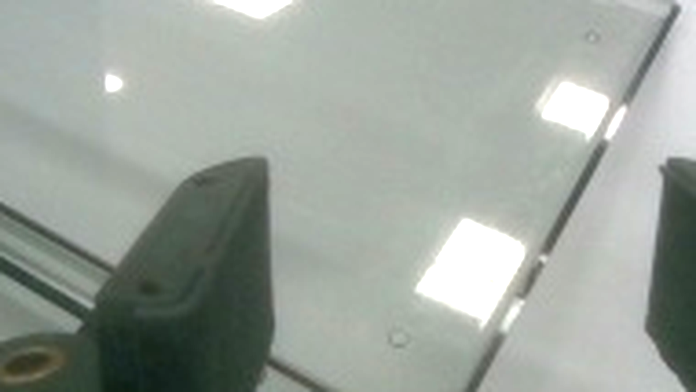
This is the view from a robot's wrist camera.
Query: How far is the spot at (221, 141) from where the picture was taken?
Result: around 19.1 cm
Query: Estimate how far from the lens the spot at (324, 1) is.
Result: around 20.4 cm
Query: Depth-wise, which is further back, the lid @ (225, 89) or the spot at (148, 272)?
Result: the lid @ (225, 89)
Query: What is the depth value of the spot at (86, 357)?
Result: around 6.8 cm
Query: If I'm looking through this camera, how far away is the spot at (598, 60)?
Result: around 18.4 cm
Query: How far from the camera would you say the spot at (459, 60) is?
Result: around 19.0 cm
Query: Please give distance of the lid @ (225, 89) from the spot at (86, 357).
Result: around 13.5 cm
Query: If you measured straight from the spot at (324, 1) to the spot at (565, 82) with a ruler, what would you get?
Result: around 6.5 cm
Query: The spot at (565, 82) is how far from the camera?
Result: around 18.3 cm
